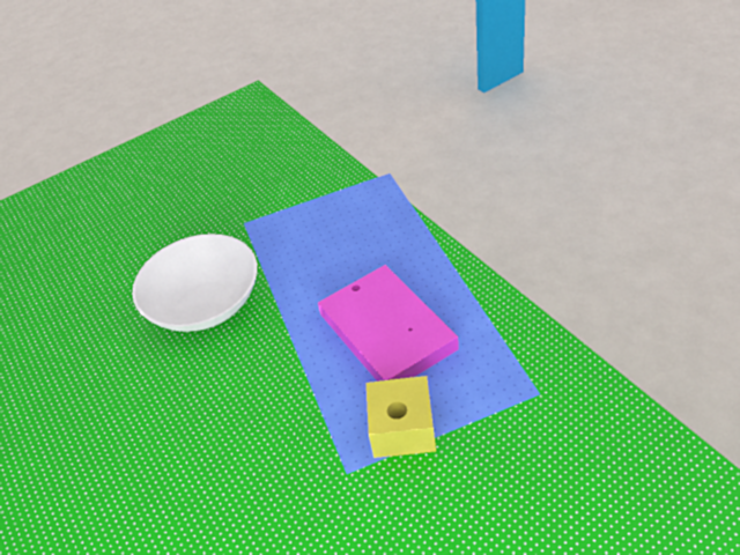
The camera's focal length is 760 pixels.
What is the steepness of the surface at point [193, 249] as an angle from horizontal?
61°.
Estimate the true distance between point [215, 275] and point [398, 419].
37 centimetres.
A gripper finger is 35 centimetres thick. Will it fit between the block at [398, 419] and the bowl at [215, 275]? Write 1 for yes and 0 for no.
0
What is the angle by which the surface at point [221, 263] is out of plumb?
47°.
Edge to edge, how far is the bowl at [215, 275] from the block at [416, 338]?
9 centimetres.
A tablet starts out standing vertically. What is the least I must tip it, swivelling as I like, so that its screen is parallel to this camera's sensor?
46°.
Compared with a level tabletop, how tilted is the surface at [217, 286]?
2°.
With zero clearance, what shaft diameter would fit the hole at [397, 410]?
2 centimetres.
